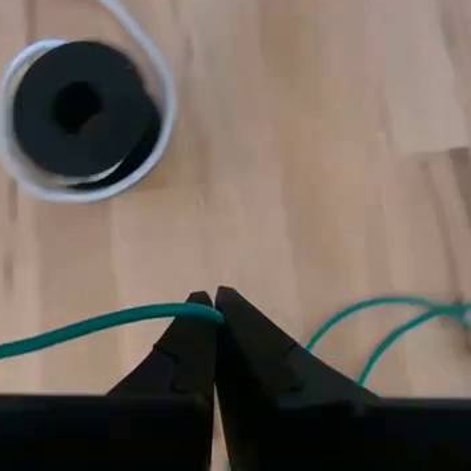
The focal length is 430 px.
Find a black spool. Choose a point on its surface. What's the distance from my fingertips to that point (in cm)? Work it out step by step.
Where the fingertips would meet: pixel (216, 311), depth ≈ 11.0 cm
Black spool: pixel (85, 111), depth ≈ 20.6 cm
Ahead = object depth - fingertip depth = 20.6 - 11.0 = 9.6 cm
Right of the fingertips ≈ -5.3 cm
Down from the fingertips ≈ -7.9 cm
Total distance = √(ahead² + right² + down²) = √(9.6² + (-5.3)² + (-7.9)²) = 13.5 cm
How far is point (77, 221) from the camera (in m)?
0.226
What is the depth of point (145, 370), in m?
0.064
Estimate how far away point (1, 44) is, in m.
0.249
